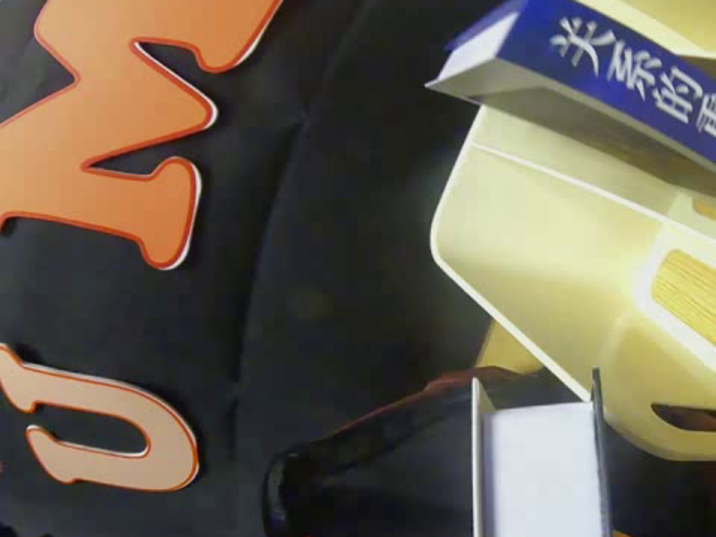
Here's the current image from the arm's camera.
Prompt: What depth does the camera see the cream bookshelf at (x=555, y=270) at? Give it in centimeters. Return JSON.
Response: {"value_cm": 32.2}

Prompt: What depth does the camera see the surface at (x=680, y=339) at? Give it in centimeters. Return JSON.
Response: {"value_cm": 27.4}

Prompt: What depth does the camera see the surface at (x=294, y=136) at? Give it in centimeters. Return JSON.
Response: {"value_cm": 48.8}

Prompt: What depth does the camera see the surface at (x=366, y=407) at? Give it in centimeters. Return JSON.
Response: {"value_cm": 60.7}

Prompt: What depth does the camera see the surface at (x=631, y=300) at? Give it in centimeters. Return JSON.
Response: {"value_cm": 32.7}

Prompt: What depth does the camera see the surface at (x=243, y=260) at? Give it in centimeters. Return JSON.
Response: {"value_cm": 52.3}

